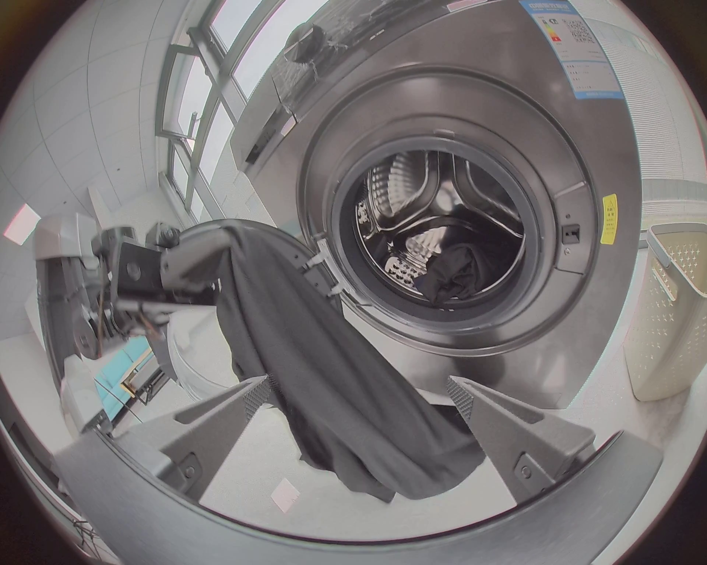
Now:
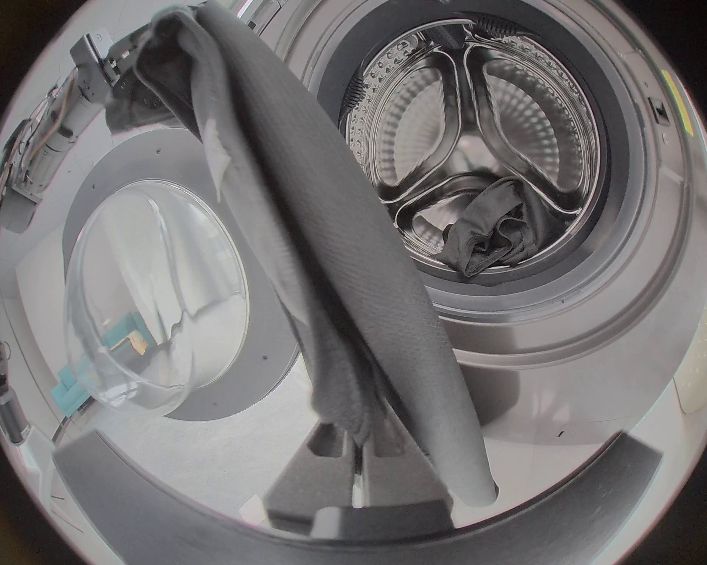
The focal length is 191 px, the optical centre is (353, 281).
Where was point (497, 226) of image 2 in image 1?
[452, 278]
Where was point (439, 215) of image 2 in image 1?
[426, 240]
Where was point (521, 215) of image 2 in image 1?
[470, 269]
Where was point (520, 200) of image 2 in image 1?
[470, 259]
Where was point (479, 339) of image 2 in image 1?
[441, 340]
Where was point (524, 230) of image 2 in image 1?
[470, 280]
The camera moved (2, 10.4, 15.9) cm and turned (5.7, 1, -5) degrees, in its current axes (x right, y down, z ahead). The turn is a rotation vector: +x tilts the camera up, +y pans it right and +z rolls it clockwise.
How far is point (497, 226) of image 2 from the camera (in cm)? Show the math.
In image 1: (452, 278)
Lens distortion: too large to triangulate
Estimated depth ≈ 18.0 cm
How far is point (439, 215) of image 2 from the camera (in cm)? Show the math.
In image 1: (426, 240)
Lens distortion: too large to triangulate
Estimated depth ≈ 40.6 cm
